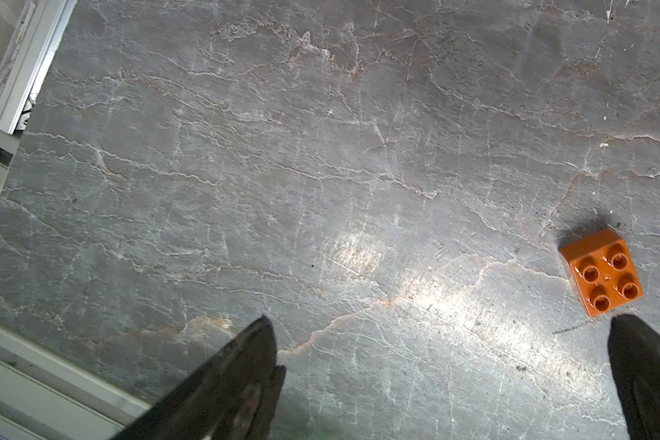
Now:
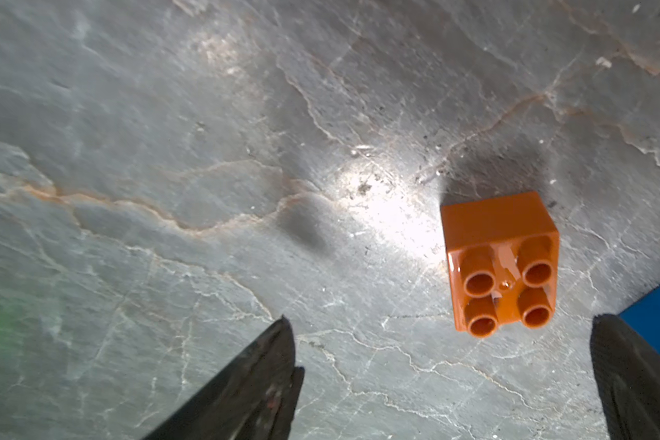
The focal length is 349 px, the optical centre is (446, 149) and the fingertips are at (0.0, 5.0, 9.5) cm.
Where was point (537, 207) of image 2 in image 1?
[608, 226]
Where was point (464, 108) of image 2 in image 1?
[549, 192]
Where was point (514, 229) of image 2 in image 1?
[599, 244]
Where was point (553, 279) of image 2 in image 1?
[631, 264]
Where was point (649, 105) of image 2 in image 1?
[639, 153]
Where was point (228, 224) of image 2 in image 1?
[460, 293]
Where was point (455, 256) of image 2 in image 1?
[573, 264]
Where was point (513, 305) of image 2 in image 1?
[617, 282]
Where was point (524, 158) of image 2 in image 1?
[589, 205]
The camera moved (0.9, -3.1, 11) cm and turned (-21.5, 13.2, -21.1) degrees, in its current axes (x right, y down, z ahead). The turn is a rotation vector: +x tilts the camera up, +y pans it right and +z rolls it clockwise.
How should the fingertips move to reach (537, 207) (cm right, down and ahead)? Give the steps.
Match in image 1: (608, 226)
Lens distortion: small
Without the rotation = (608, 226) rotated by (21.5, -13.2, 21.1) degrees = (504, 129)
Parallax in y = 129 - 207 = -78 px
Pixels from centre = 129 - 149 = -20 px
Depth = (focal length * move down - pixels from centre * move ahead) / parallax = (349 * (-3.1) - (-20) * 11) / (-78) = (-1081.9 - (-220)) / (-78) = -861.9 / (-78) = 11.0 cm
Right of the camera = (x - centre x) * depth / focal length = (537 - 446) * 11.0 / 349 = 2.9 cm
Down from the camera = (y - centre y) * depth / focal length = (207 - 149) * 11.0 / 349 = 1.8 cm
From the fingertips = (right, down, depth) - fingertips = (2.9, 1.8, 11.0) - (0.0, 5.0, 9.5) = (2.9, -3.2, 1.5) cm
Between the fingers? no
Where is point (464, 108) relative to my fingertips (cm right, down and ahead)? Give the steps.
Match in image 1: (549, 192)
Lens distortion: small, but non-square pixels can throw off triangulation
Depth ~ 9.7 cm
Right of the camera = (x - centre x) * depth / focal length = (464 - 446) * 9.7 / 349 = 0.5 cm
Down from the camera = (y - centre y) * depth / focal length = (108 - 149) * 9.7 / 349 = -1.1 cm
From the fingertips = (right, down, depth) - fingertips = (0.5, -1.1, 9.7) - (0.0, 5.0, 9.5) = (0.5, -6.1, 0.2) cm
Between the fingers? no
